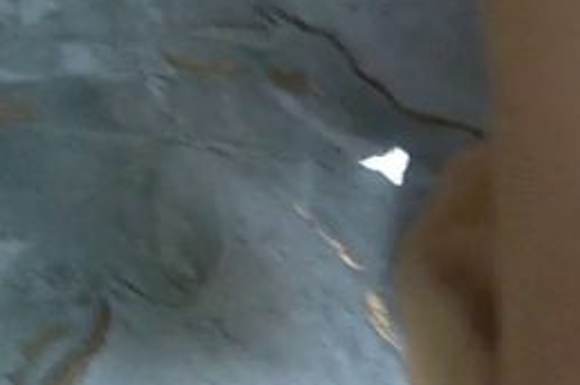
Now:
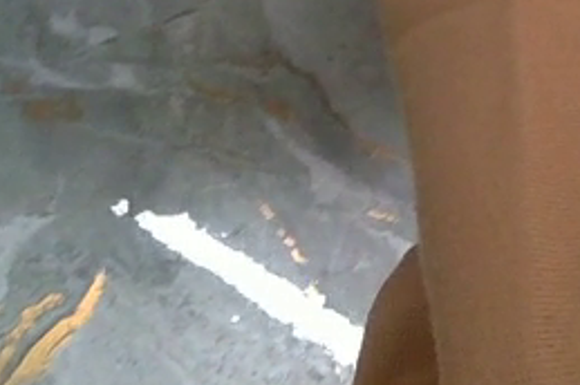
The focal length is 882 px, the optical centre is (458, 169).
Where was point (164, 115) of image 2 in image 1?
[142, 103]
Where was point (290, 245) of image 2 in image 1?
[336, 246]
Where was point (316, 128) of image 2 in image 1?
[347, 100]
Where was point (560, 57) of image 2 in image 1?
out of view
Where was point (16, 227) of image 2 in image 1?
out of view
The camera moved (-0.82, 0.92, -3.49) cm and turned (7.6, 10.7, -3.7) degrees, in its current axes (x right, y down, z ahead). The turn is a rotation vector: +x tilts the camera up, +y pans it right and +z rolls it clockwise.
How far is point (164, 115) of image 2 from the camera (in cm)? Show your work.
Same point in image 1: (142, 103)
Lens distortion: small
Without the rotation = (142, 103) rotated by (-7.6, -10.7, 3.7) degrees = (-57, 192)
Disparity in x = -57 - 164 = -221 px
Pixels from centre = -57 - 458 = -515 px
Depth = (focal length · move right - pixels from centre · move ahead) / disparity = (882 · (-0.82) - (-515) · (-3.49)) / (-221) = (-723.24 - 1797.35) / (-221) = -2520.59 / (-221) = 11.4 cm
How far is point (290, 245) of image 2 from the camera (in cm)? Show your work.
Same point in image 1: (336, 246)
Lens distortion: small
Without the rotation = (336, 246) rotated by (-7.6, -10.7, 3.7) degrees = (148, 358)
Disparity in x = 148 - 290 = -142 px
Pixels from centre = 148 - 458 = -310 px
Depth = (focal length · move right - pixels from centre · move ahead) / disparity = (882 · (-0.82) - (-310) · (-3.49)) / (-142) = (-723.24 - 1081.9) / (-142) = -1805.14 / (-142) = 12.7 cm
